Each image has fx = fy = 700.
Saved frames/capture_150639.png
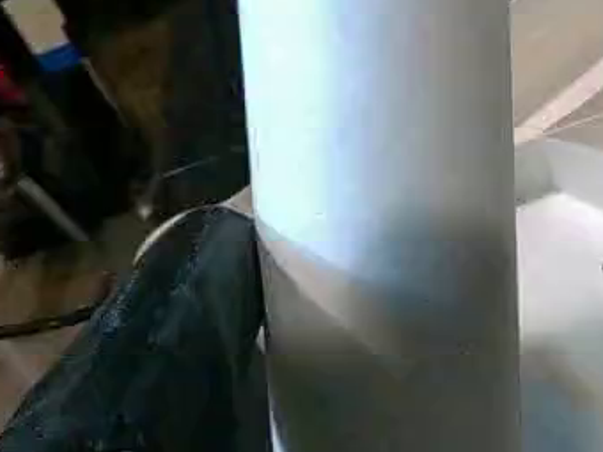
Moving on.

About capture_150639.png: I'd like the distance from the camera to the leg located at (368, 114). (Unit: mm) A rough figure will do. 82
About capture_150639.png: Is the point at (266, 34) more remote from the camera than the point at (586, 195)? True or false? False
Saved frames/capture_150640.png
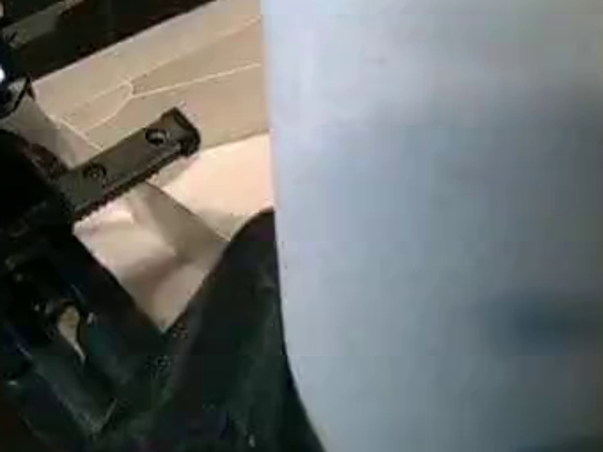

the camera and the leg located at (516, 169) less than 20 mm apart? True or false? False
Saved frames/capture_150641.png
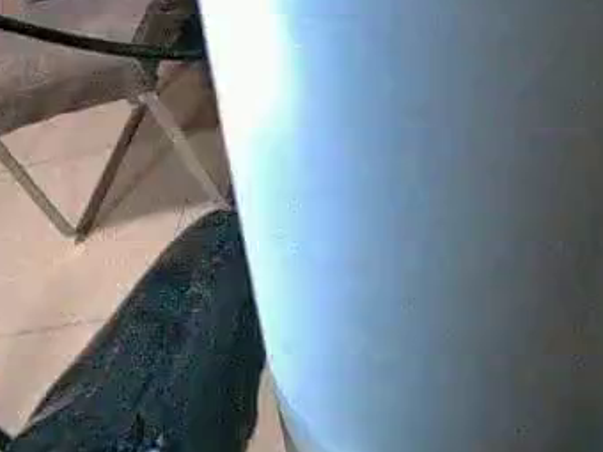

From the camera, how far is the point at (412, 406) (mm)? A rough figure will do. 62
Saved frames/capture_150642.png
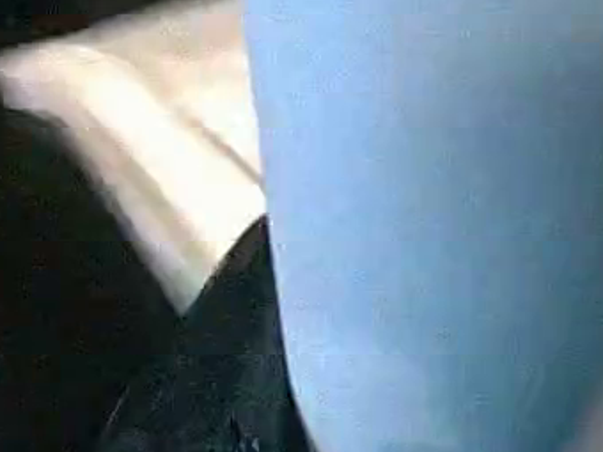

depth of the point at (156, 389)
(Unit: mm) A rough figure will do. 71
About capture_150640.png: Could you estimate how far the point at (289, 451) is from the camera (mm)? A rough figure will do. 72
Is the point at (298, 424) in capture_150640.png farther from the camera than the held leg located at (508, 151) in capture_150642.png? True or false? True
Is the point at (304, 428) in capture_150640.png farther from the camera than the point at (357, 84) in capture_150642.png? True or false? True
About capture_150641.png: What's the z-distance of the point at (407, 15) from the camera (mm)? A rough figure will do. 43
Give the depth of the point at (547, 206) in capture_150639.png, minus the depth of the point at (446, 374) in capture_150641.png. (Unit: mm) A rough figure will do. 285
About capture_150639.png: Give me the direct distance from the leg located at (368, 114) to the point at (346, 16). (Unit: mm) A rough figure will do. 12
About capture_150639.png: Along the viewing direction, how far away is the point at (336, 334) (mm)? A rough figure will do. 88
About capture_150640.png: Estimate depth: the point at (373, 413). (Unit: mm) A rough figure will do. 64
